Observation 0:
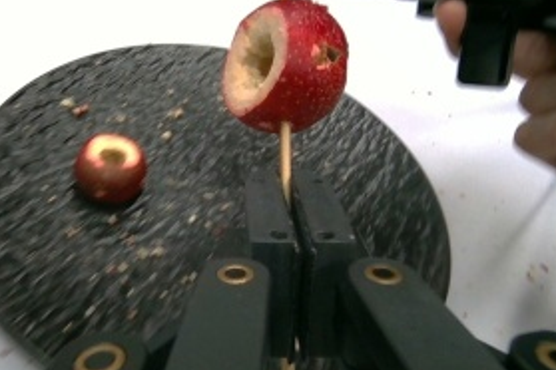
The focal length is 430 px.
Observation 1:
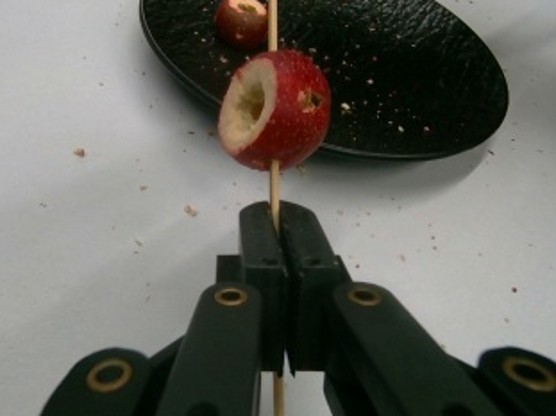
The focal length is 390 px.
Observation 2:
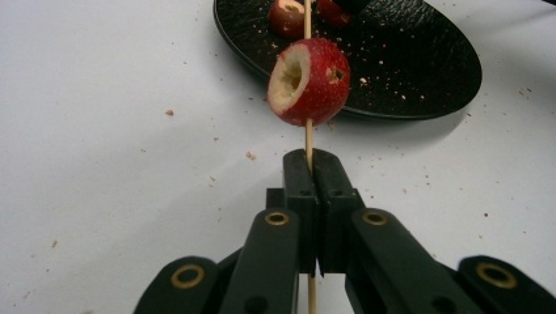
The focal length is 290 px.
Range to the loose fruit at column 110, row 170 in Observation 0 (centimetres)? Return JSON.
{"result_cm": 17.4}
